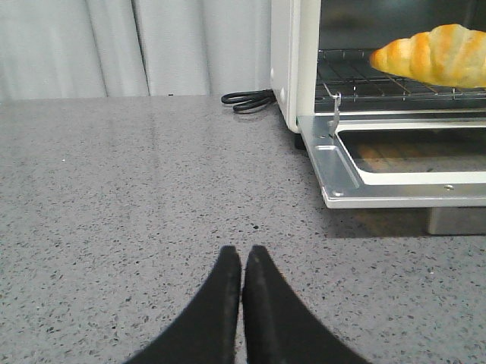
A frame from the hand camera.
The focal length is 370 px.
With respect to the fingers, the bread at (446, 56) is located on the right.
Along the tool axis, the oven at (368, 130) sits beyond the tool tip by two hundred fifty-one millimetres.
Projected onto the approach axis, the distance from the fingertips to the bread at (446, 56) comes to two hundred forty-three millimetres.
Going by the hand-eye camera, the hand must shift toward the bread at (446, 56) up.
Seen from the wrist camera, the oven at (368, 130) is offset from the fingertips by one hundred twenty-four millimetres to the right.
